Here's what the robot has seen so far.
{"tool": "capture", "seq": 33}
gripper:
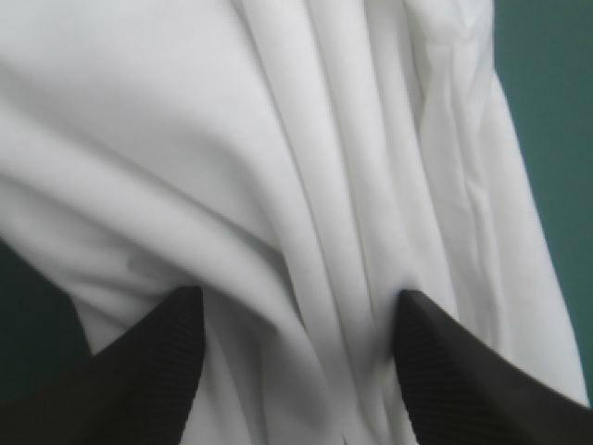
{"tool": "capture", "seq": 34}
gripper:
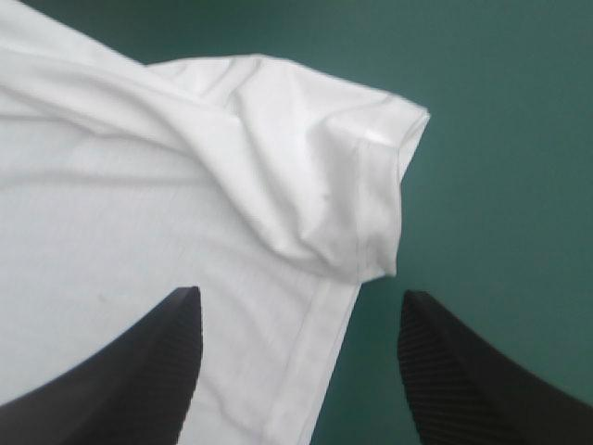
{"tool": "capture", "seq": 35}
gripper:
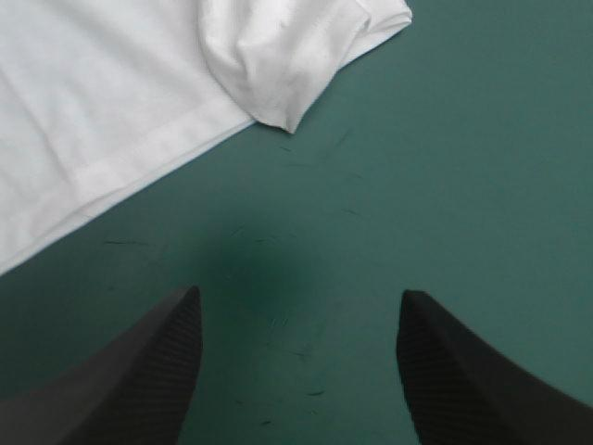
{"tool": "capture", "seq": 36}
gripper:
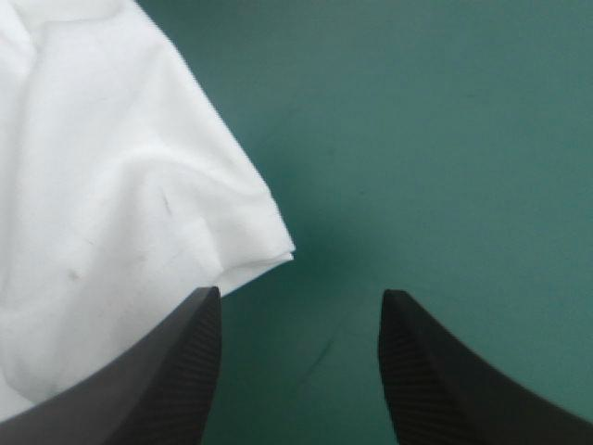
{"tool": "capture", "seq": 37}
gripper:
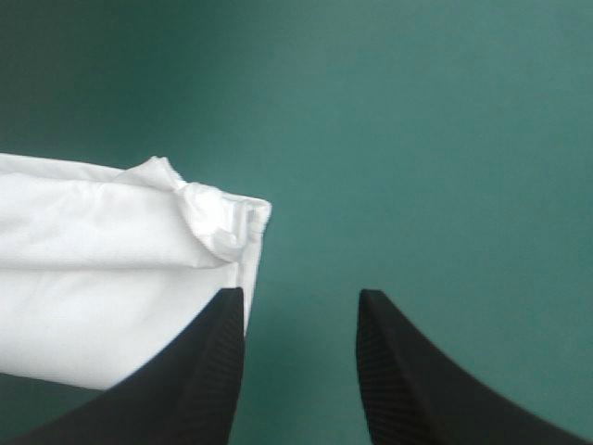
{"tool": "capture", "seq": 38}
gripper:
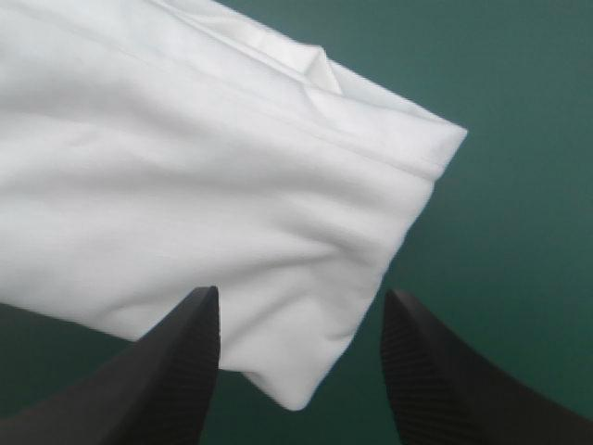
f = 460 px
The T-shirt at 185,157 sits 8.3 inches from the camera.
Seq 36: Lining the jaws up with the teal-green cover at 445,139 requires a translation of 2.4 inches to the right and 1.2 inches up.
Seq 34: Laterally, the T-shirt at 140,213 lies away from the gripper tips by 4.0 inches to the left.
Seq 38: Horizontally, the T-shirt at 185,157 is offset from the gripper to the left.
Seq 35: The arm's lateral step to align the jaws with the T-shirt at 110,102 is 4.2 inches to the left.
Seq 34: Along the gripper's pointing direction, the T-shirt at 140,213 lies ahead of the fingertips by 6.6 inches.
